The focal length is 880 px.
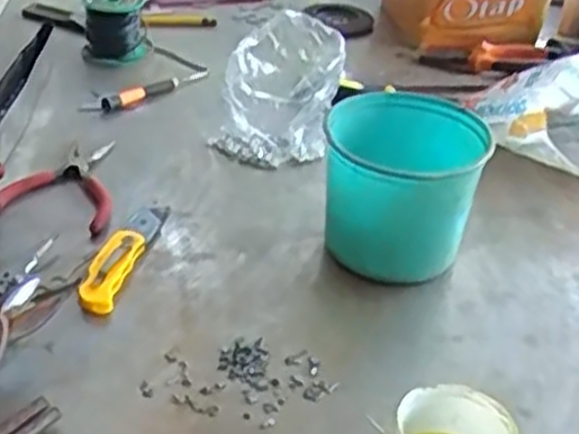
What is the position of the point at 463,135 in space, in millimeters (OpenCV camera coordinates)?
(128, -60, 659)

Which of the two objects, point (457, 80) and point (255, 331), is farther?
point (457, 80)

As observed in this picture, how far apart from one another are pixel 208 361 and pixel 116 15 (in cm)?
52.7

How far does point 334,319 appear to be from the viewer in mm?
648

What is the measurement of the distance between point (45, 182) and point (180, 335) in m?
0.232

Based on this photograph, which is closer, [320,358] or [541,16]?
[320,358]

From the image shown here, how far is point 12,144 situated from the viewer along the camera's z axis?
0.795m

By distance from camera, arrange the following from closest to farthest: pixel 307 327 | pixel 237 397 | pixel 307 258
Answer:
pixel 237 397 → pixel 307 327 → pixel 307 258

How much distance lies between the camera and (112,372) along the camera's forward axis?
57.9cm

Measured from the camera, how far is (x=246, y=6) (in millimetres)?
1142

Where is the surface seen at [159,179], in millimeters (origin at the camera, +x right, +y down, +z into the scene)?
(-115, -33, 774)

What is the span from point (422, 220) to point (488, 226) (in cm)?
14.3

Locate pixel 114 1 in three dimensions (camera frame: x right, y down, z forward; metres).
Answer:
(-0.197, -0.241, 0.981)

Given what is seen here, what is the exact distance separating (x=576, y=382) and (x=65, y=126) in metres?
0.525

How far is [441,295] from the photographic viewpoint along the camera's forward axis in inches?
26.01

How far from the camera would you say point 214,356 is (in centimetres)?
58.8

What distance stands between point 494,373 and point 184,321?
213 millimetres

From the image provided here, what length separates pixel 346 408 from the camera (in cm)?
55.4

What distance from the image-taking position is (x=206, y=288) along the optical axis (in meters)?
0.648

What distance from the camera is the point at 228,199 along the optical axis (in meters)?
0.760

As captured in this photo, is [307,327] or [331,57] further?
[331,57]

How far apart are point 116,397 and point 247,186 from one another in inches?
10.92

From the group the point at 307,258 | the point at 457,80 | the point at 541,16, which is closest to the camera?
the point at 307,258
